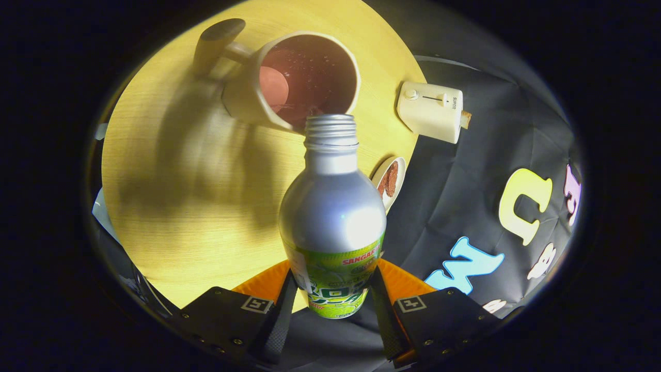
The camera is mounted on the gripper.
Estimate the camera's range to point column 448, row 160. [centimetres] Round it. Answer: About 56 centimetres from the camera.
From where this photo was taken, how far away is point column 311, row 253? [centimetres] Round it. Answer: About 8 centimetres from the camera.
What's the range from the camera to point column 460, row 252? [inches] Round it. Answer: The depth is 20 inches.
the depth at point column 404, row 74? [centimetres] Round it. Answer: The depth is 34 centimetres.
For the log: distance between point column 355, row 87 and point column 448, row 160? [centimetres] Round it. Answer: Best guess: 63 centimetres.
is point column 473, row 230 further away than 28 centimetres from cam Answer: yes
